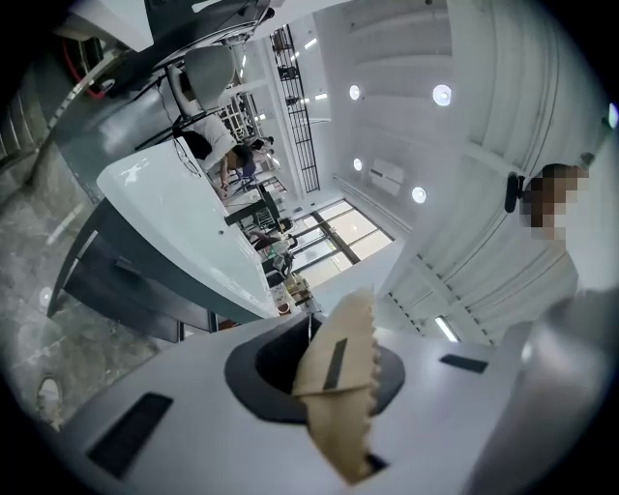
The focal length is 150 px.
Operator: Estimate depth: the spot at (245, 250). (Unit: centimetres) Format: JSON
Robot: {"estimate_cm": 64.2}
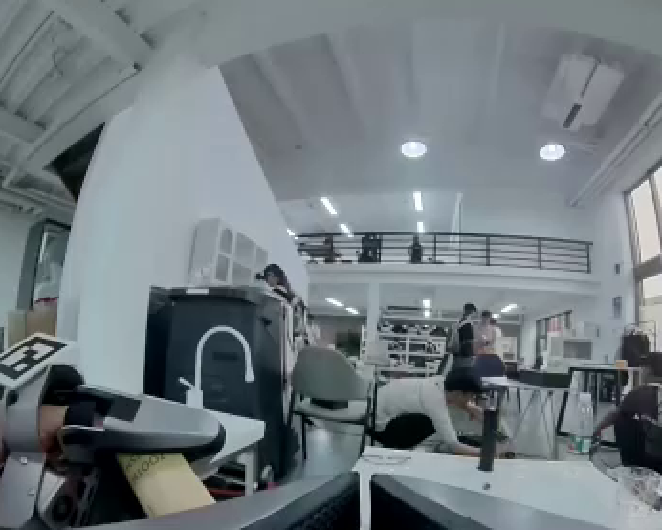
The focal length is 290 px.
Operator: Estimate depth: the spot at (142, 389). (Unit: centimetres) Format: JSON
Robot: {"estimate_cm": 117.4}
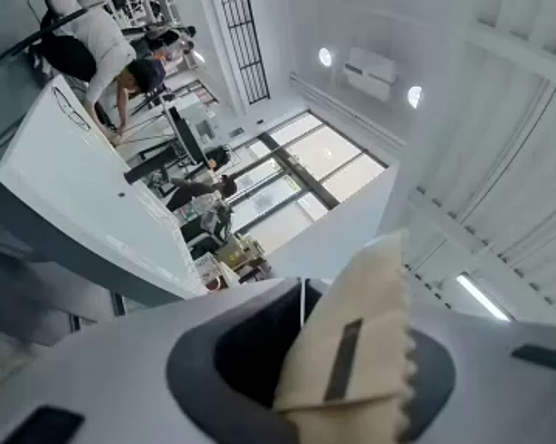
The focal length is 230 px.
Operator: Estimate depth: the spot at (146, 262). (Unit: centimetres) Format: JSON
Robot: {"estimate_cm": 52.9}
